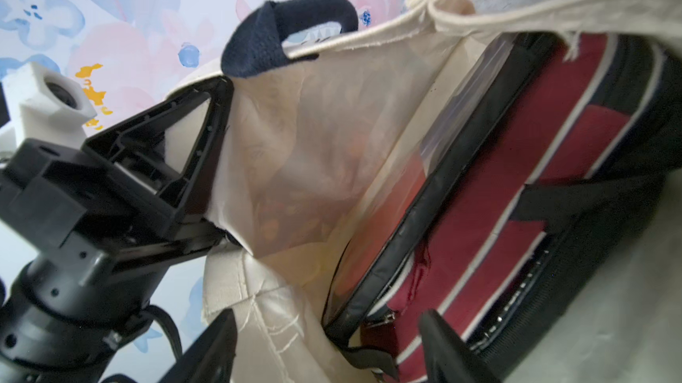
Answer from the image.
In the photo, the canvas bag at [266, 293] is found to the left of the gripper.
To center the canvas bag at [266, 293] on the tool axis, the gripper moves 1.9 in to the left and 2.2 in down.
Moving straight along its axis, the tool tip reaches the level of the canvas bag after 2.4 in.
